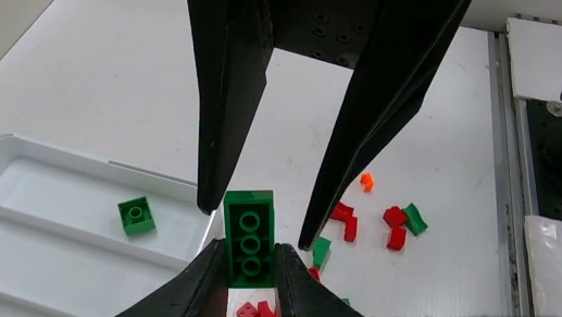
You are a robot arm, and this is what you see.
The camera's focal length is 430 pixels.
Operator: How far should the jaws open to grab the small green brick at x=136, y=215 in centimeters? Answer in JSON.
Robot: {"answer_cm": 3.1}
Operator: Need depth of the white tray from the camera. [centimeters] Answer in JSON.
Robot: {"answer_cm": 44.5}
Operator: Depth to the small green brick at x=136, y=215, please. [centimeters] Answer in JSON.
Robot: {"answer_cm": 46.0}
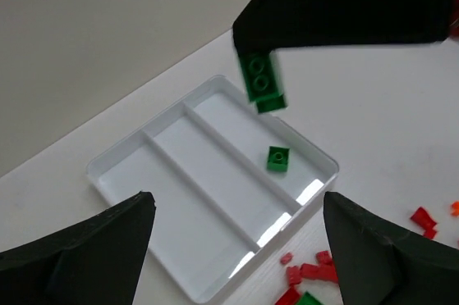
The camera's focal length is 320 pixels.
Operator: Need depth of the small green brick at x=277, y=155 from the camera. [centimeters] Answer in JSON.
Robot: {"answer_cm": 48.7}
Operator: Depth to the white tray, please. [centimeters] Answer in JSON.
Robot: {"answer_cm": 50.9}
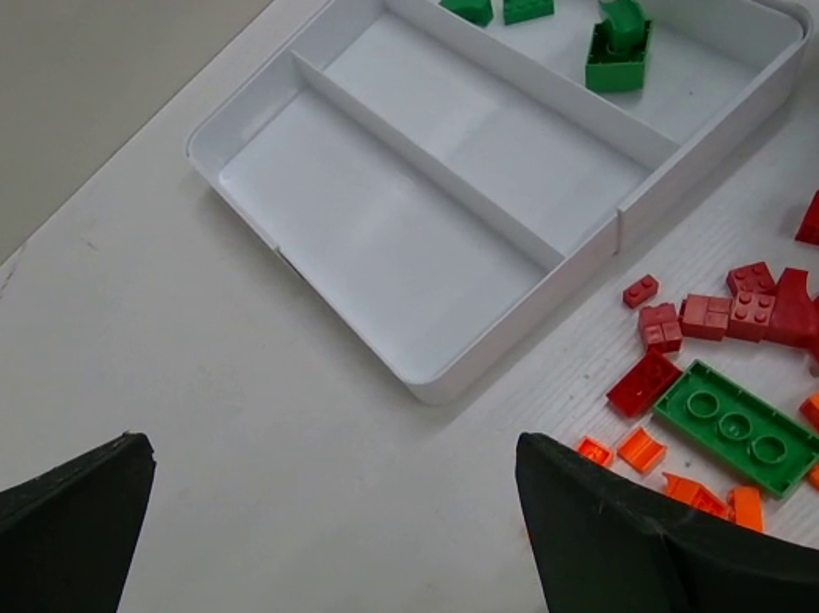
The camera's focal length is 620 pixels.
Operator: Need depth of the green brick at x=741, y=427 from the camera. [centimeters] Answer in JSON.
Robot: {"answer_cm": 27.5}
Operator: Depth to the orange brick at x=642, y=453, please. [centimeters] Answer in JSON.
Robot: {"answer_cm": 28.8}
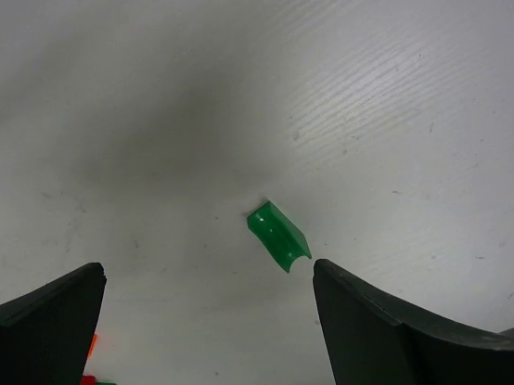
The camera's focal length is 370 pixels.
Operator: Need depth of the small green lego at x=284, y=240 from the camera. [centimeters] Answer in JSON.
Robot: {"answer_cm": 18.8}
